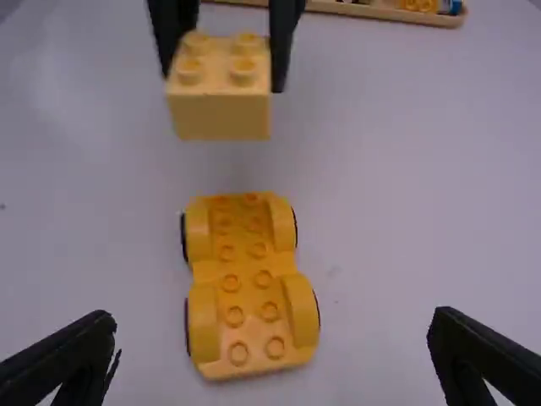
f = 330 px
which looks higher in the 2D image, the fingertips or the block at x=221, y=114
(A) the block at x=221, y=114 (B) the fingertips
(A) the block at x=221, y=114

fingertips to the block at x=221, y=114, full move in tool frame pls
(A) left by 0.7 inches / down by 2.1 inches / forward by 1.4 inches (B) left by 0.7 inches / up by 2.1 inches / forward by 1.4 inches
(B) left by 0.7 inches / up by 2.1 inches / forward by 1.4 inches

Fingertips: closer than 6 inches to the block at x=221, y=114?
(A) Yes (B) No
(A) Yes

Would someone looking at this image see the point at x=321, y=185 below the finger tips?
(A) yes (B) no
(B) no

